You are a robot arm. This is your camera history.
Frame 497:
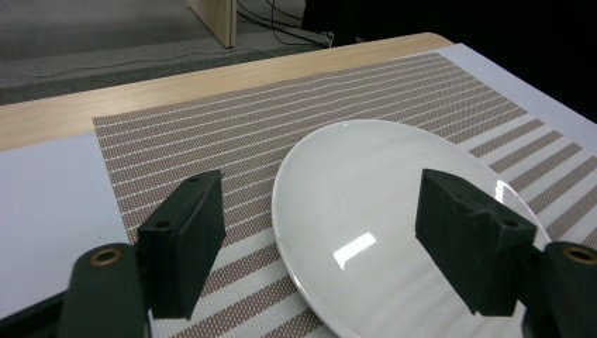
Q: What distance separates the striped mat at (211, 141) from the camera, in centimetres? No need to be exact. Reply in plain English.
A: Its depth is about 25cm.
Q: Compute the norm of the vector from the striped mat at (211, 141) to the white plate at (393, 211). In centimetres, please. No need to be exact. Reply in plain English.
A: My estimate is 15cm.
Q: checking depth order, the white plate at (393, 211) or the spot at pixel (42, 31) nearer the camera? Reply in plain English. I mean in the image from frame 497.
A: I'd say the white plate at (393, 211).
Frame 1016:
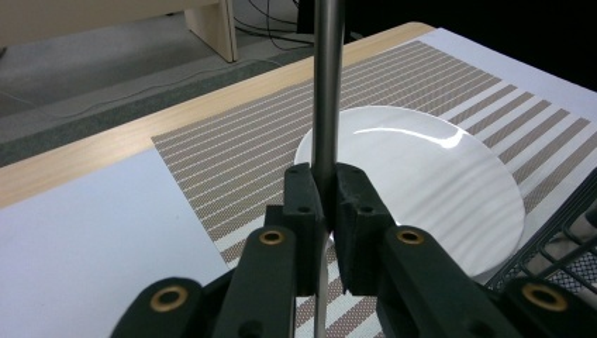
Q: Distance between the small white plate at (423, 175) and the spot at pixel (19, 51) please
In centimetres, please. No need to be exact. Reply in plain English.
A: They're about 241cm apart.
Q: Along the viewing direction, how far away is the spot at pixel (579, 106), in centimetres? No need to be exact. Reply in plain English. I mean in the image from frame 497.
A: The spot at pixel (579, 106) sits about 91cm away.
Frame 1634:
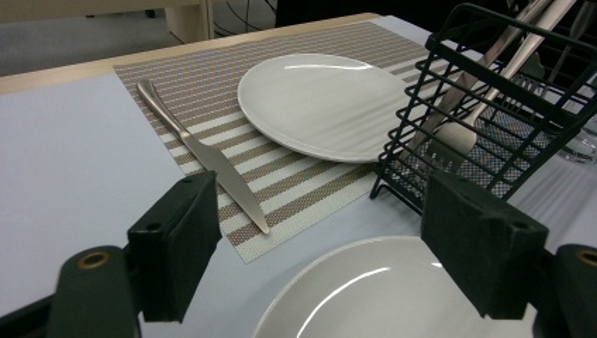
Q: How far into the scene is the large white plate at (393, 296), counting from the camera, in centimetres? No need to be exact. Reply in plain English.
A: 18cm or so.
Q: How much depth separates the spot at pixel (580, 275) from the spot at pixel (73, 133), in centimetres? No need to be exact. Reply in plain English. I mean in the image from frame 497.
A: 18cm, approximately.
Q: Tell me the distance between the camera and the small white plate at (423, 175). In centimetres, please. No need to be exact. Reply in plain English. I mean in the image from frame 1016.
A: 29cm from the camera.
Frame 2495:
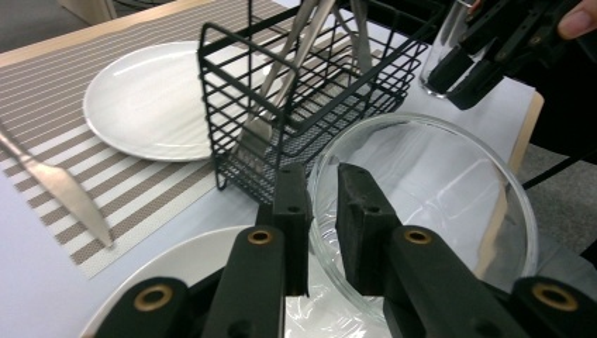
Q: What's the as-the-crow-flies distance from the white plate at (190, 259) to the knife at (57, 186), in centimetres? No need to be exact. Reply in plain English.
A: Roughly 14cm in a straight line.
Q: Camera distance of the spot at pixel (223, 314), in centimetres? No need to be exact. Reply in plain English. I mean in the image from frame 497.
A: Close to 17cm.
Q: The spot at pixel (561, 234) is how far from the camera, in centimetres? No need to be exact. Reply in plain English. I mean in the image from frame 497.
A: 25cm.
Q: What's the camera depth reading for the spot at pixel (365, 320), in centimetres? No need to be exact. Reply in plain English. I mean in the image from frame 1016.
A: The camera is 21cm from the spot at pixel (365, 320).
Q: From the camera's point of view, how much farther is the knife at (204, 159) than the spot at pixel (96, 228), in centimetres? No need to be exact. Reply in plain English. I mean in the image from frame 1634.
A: About 5cm.
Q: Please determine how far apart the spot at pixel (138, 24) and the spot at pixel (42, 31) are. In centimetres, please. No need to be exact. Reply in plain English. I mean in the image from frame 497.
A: That's roughly 44cm.
